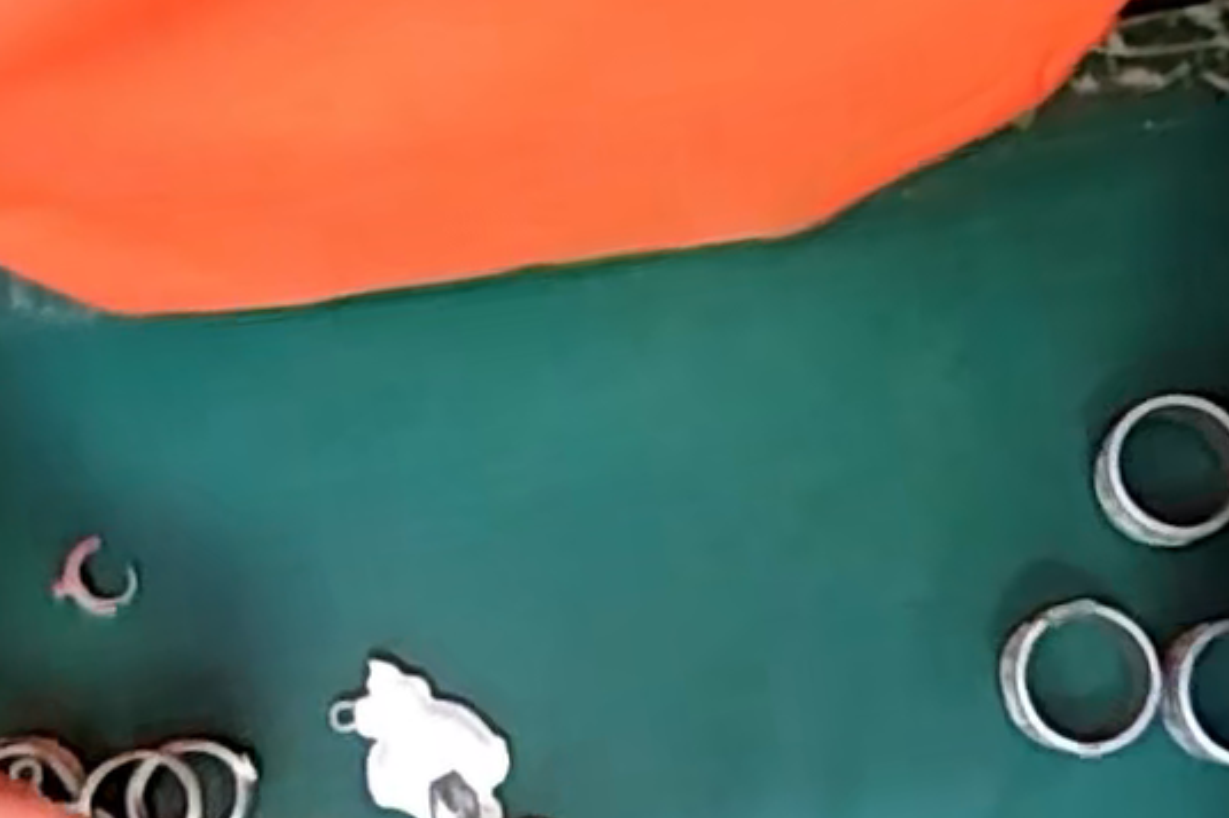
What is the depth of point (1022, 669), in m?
0.29
